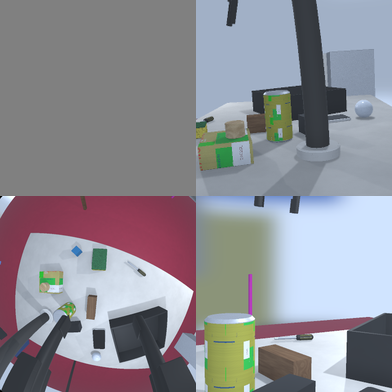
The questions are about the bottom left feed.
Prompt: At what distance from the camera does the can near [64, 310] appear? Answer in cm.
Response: Approximately 32.4 cm

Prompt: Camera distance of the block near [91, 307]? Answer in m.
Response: Approximately 0.382 m

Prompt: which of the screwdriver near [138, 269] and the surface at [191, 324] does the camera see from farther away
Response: The surface at [191, 324]

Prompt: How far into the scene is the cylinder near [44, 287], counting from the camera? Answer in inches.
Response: Approximately 13.7 in

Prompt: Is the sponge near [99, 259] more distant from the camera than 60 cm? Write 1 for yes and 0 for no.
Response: 0

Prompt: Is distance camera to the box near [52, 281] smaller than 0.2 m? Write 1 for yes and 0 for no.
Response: 0

